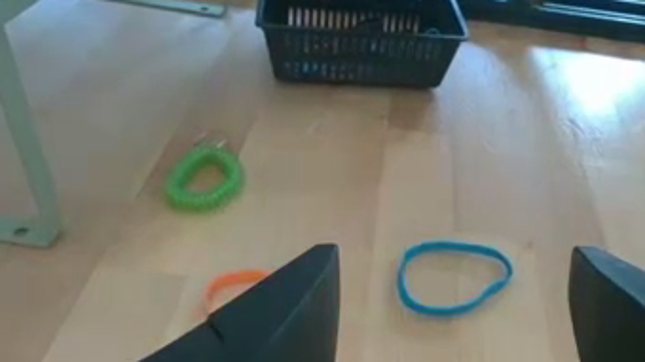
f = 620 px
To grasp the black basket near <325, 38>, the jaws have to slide left.
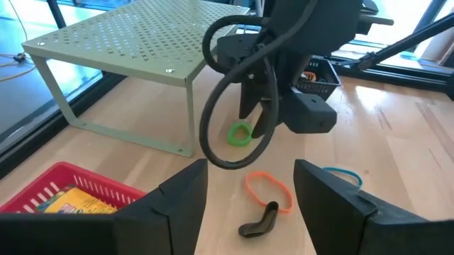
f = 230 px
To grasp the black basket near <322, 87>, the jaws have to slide right.
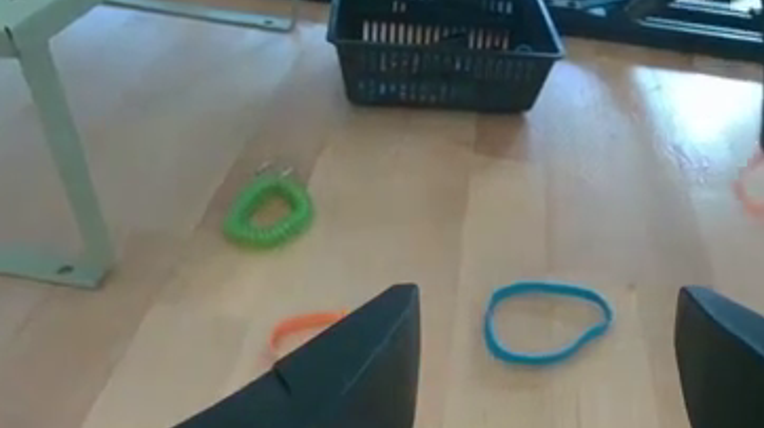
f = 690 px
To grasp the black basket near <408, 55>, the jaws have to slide left.
